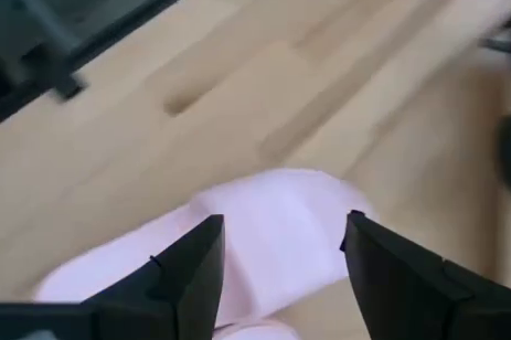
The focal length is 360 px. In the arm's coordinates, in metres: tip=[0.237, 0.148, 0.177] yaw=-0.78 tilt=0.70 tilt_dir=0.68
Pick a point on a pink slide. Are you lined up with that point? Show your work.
Pink slide: pixel (285, 208)
Spot straight below the gripper: (245, 261)
Error right in the picture ~ 0.028 m
Error up in the picture ~ 0.037 m
Picture right, in the arm's axes = (cos(yaw), sin(yaw)) = (cos(-0.78), sin(-0.78)) = (0.711, -0.703)
Picture up, in the arm's axes = (-sin(yaw), cos(yaw)) = (0.703, 0.711)
Move = error right * picture right + error up * picture up = 0.028 * (0.711, -0.703) + 0.037 * (0.703, 0.711) = (0.046, 0.007) m
New position = tip + move = (0.237, 0.148) + (0.046, 0.007) = (0.283, 0.155) m
Distance to move = sqrt(0.046**2 + 0.007**2) = 0.047 m
Lined up (within 0.02 m)? 0.047 >= 0.02, so no
